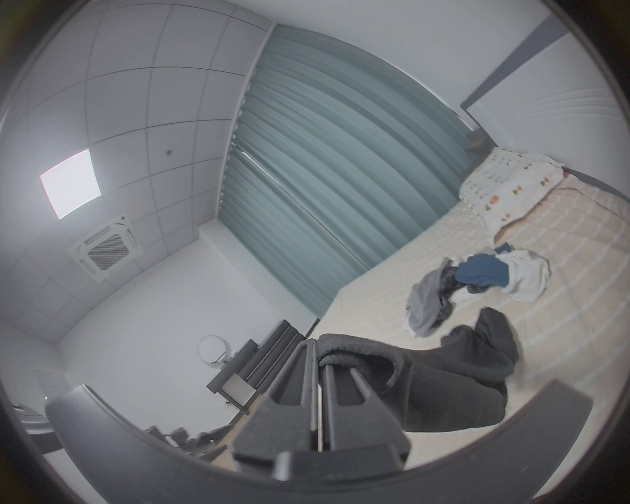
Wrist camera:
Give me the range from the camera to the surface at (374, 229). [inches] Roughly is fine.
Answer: about 68in
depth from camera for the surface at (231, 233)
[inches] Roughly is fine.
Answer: about 125in
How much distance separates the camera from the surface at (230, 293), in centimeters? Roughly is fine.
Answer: about 292cm
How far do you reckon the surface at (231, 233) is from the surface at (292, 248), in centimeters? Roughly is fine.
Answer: about 153cm
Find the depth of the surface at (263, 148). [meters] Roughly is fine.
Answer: about 1.86m
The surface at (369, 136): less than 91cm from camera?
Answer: nope
